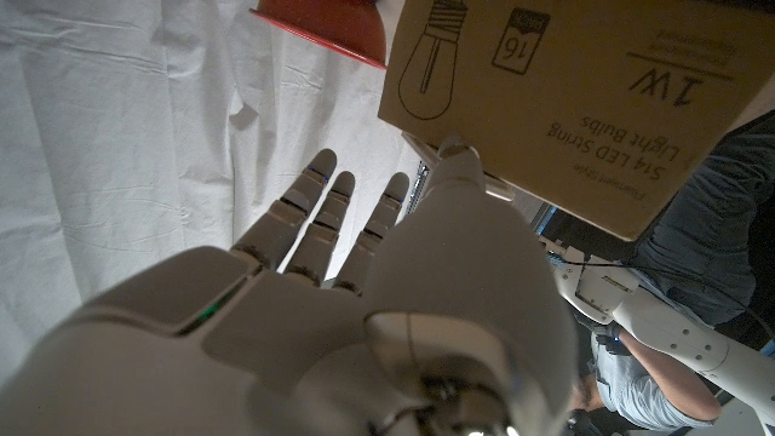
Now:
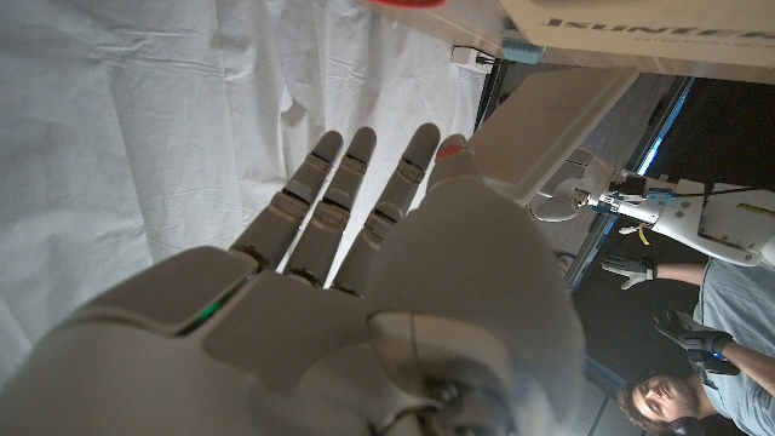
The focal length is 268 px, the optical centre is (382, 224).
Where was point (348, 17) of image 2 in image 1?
hidden
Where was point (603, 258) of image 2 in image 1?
hidden
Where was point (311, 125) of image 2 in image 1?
[262, 129]
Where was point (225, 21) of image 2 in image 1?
[171, 17]
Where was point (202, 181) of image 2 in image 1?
[136, 179]
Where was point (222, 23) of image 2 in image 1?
[166, 19]
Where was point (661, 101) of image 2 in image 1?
hidden
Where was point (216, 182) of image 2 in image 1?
[152, 180]
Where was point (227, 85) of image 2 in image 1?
[169, 82]
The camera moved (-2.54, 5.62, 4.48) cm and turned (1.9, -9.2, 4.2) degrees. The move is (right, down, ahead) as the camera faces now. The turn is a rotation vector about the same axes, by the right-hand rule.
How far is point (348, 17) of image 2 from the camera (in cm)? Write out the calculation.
Match in image 1: hidden, so can't triangulate
Estimated depth ≈ 67.6 cm
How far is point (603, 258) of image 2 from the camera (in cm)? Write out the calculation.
Match in image 1: hidden, so can't triangulate
Estimated depth ≈ 172.0 cm
